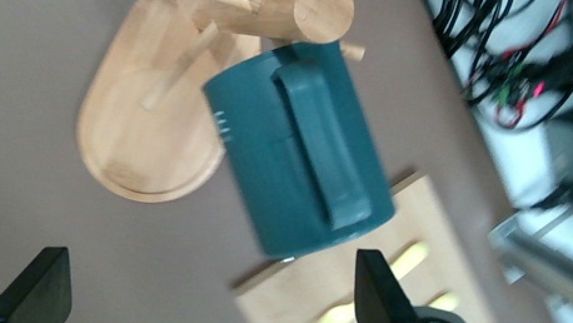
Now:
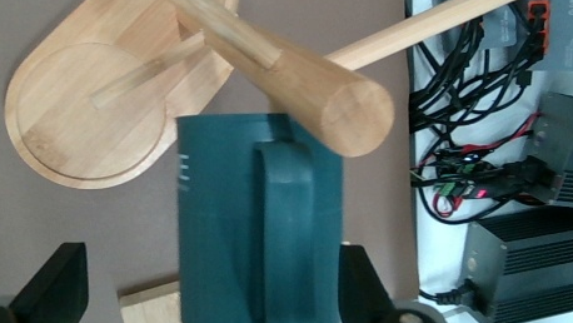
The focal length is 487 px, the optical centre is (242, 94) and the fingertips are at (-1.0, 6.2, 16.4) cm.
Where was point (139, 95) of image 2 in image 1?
[187, 101]
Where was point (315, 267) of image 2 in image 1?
[349, 145]
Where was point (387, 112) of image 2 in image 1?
out of view
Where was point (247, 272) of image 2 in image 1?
[302, 176]
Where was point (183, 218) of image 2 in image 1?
[236, 164]
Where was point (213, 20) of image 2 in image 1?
out of view
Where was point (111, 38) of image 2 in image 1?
[147, 62]
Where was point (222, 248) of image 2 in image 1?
[274, 169]
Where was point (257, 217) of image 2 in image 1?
[295, 128]
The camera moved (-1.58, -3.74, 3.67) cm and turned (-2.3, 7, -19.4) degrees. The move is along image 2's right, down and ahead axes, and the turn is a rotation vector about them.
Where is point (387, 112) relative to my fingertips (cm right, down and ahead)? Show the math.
Match in image 1: out of view, so can't triangulate
Depth by eye ≈ 14.5 cm
Right of the camera = (x - centre x) × depth / focal length = (387 - 242) × 14.5 / 487 = 4.3 cm
Down from the camera = (y - centre y) × depth / focal length = (112 - 94) × 14.5 / 487 = 0.5 cm
Offset = (right, down, depth) - fingertips = (4.3, 0.5, 14.5) - (-1.0, 6.2, 16.4) = (5.3, -5.7, -1.9) cm
Is that point where the fingertips would close? no
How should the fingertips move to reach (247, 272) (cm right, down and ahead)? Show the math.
Match in image 1: (302, 176)
Lens distortion: small
Without the rotation = (302, 176) rotated by (2.3, -7, 19.4) degrees = (216, 161)
Parallax in y = 161 - 272 = -111 px
Pixels from centre = 161 - 94 = 67 px
Depth = (focal length × move down - pixels from centre × move ahead) / parallax = (487 × (-3.74) - 67 × 3.67) / (-111) = (-1821.38 - 245.89) / (-111) = -2067.27 / (-111) = 18.6 cm
Right of the camera = (x - centre x) × depth / focal length = (247 - 242) × 18.6 / 487 = 0.2 cm
Down from the camera = (y - centre y) × depth / focal length = (272 - 94) × 18.6 / 487 = 6.8 cm
Offset = (right, down, depth) - fingertips = (0.2, 6.8, 18.6) - (-1.0, 6.2, 16.4) = (1.2, 0.6, 2.2) cm
Is that point where the fingertips would close? no
